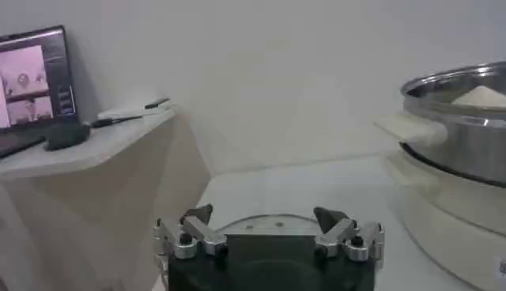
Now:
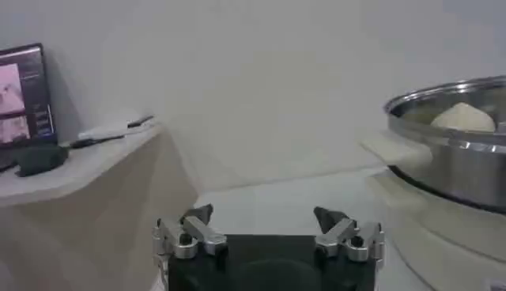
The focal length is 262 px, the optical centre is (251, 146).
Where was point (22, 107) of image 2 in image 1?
[46, 88]
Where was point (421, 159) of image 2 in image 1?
[436, 137]
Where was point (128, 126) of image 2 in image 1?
[145, 108]
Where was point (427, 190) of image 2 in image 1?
[440, 168]
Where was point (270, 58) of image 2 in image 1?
[286, 42]
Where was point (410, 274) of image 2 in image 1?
[420, 254]
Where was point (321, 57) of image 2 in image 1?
[337, 41]
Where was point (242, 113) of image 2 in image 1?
[256, 97]
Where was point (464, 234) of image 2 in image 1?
[476, 212]
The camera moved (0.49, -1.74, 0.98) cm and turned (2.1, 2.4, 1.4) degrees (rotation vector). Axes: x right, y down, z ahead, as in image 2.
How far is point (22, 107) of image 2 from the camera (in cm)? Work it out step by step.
Match in image 1: (46, 88)
Lens distortion: small
Corrected for the turn = (46, 88) rotated by (-2.1, -2.4, -1.4) degrees = (28, 101)
Parallax in x = 28 − 22 = 6 px, too small to triangulate
Estimated depth ≈ 62.9 cm
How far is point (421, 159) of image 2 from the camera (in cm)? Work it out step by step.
Match in image 1: (436, 137)
Lens distortion: small
Corrected for the turn = (436, 137) rotated by (-2.1, -2.4, -1.4) degrees = (420, 142)
Parallax in y = 142 − 159 = -17 px
Pixels from centre = 142 − 146 = -4 px
Depth = (focal length × move down − pixels from centre × move ahead) / parallax = (262 × (-1.74) − (-4) × 0.98) / (-17) = (-455.88 − (-3.92)) / (-17) = -451.96 / (-17) = 26.6 cm
